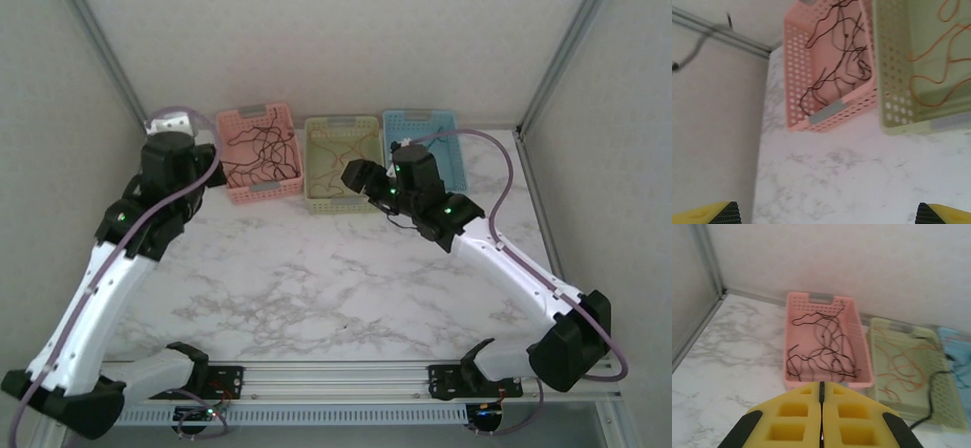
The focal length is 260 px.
Prompt: what sideways move puts the gripper in line with the green basket @ (899, 106), in mm? No need to be exact.
Response: Right: 95 millimeters

Prompt: How much more forward travel do the fingers need to be level with the green basket @ (899, 106), in mm? No need to be exact.
Response: 250 millimeters

Prompt: How far does the hand have to reach forward to get level with the pink basket @ (826, 113), in mm? No need to be exact.
Response: 303 millimeters

